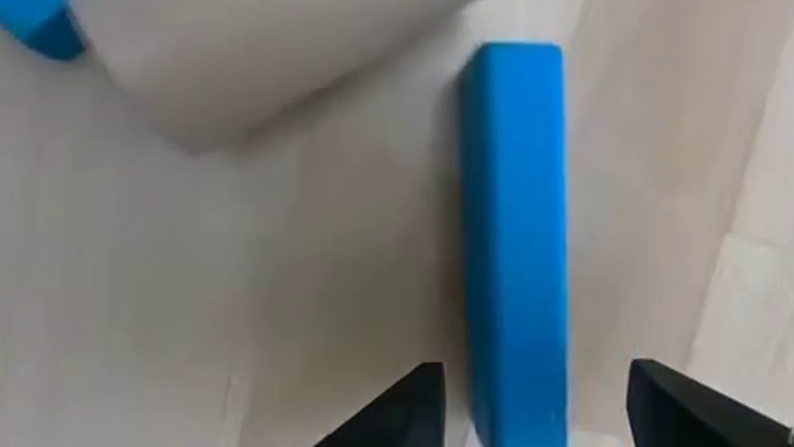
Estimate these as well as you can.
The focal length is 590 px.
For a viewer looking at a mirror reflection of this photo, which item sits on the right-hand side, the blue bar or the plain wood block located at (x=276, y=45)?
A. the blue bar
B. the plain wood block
B. the plain wood block
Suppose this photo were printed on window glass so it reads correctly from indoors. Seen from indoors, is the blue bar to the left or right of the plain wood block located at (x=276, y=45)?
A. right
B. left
A. right
